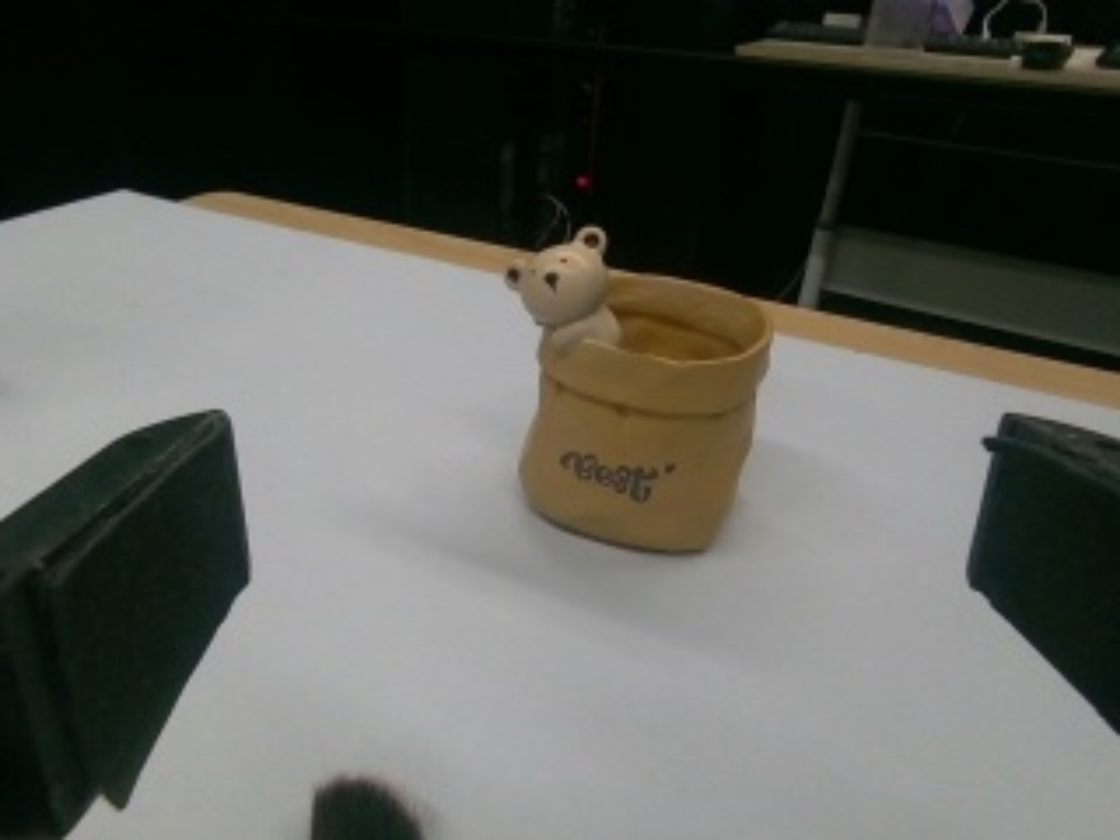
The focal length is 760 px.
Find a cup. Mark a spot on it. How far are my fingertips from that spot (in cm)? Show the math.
Where the fingertips would meet: pixel (604, 463), depth: about 11.2 cm
Cup: pixel (645, 428), depth: about 23.9 cm
Forward = object depth - fingertip depth = 23.9 - 11.2 = 12.7 cm
Right of the fingertips: about 2.3 cm
Down from the fingertips: about -0.3 cm
Distance = sqrt(forward^2 + right^2 + down^2) = sqrt(12.7^2 + 2.3^2 + (-0.3)^2) = 12.9 cm
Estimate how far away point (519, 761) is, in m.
0.20
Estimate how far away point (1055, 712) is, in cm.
21.4
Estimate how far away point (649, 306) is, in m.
0.29
